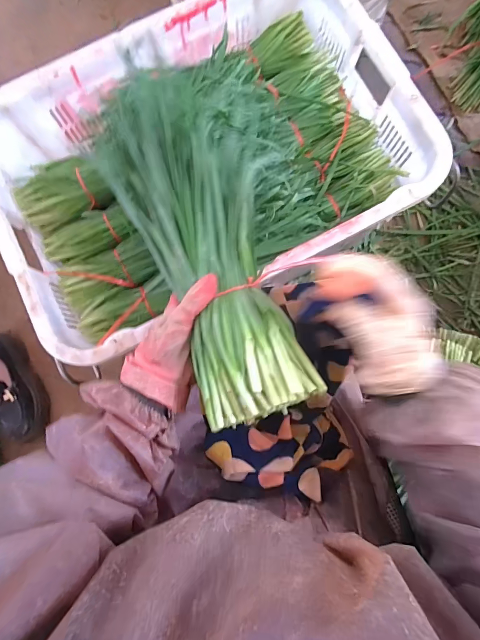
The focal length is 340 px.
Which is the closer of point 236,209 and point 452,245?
point 236,209

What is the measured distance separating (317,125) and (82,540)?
0.705m

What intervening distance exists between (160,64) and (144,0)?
0.632 metres

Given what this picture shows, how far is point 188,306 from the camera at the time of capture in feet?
1.102

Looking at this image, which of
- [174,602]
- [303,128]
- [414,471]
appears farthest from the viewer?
[303,128]

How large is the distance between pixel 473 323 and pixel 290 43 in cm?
71.5

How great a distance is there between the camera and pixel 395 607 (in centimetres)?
14.6

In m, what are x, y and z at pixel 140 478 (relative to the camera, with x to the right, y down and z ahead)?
(-0.089, 0.143, 0.308)

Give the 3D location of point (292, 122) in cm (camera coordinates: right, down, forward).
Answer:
(9.8, -36.6, 63.6)

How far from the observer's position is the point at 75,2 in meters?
1.005

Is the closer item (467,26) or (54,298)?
(54,298)

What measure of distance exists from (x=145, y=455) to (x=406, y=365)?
0.229 metres

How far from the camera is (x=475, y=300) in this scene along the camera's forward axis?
0.813 metres

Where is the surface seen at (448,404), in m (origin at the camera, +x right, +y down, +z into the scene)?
(0.159, 0.065, 0.262)

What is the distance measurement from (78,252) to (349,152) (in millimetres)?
512

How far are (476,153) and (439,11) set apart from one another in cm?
46.5

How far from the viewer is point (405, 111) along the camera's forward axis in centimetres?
55.4

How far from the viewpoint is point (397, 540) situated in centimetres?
33.2

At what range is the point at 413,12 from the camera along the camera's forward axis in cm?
101.1

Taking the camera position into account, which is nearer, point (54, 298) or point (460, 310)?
point (54, 298)

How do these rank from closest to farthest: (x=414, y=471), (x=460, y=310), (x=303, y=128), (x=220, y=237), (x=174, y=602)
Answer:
(x=174, y=602), (x=414, y=471), (x=220, y=237), (x=303, y=128), (x=460, y=310)

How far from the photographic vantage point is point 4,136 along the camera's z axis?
59.3cm

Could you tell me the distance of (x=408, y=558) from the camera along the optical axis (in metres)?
0.247
